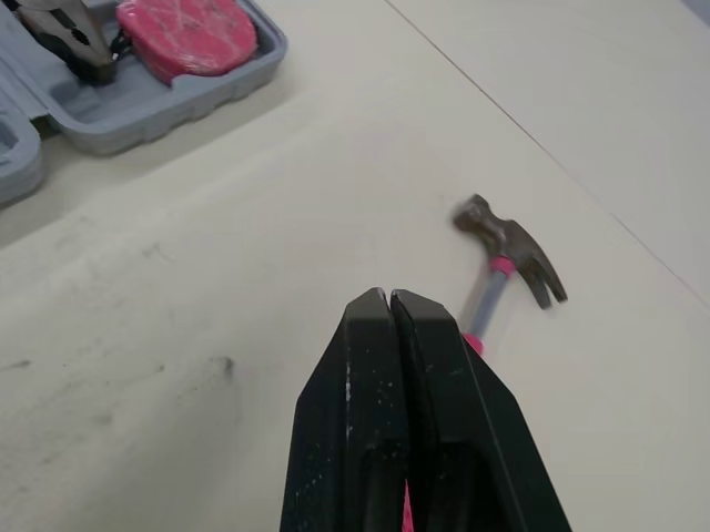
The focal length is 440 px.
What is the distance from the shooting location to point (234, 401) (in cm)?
16.4

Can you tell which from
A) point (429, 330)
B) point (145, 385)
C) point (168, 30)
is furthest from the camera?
point (168, 30)

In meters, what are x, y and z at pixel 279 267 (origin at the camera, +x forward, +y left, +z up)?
(0.191, 0.034, 0.001)

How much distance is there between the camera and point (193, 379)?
16.2 centimetres

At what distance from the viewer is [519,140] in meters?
0.286

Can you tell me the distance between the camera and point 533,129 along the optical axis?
297 mm

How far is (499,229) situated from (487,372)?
180 millimetres

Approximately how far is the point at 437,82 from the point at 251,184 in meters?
0.152

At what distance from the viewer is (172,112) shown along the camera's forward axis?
0.194m

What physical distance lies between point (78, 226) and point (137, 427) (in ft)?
0.265

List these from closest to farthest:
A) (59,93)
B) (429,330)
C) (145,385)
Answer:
(429,330) → (145,385) → (59,93)

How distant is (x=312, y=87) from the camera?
24.0 centimetres

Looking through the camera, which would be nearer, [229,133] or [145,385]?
[145,385]

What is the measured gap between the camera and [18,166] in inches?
6.23

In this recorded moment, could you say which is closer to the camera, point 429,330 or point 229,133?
point 429,330

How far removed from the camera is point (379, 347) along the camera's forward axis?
0.070 meters

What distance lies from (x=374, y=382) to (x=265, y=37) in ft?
0.751

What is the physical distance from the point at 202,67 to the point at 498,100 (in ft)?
0.637

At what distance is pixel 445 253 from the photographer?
0.226m

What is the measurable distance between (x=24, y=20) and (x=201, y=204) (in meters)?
0.108

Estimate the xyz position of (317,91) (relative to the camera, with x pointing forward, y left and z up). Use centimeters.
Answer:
(24.0, 2.1, 9.9)

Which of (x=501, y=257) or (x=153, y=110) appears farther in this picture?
(x=501, y=257)

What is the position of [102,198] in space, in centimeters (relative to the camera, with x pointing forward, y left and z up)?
(17.5, 10.3, 2.9)
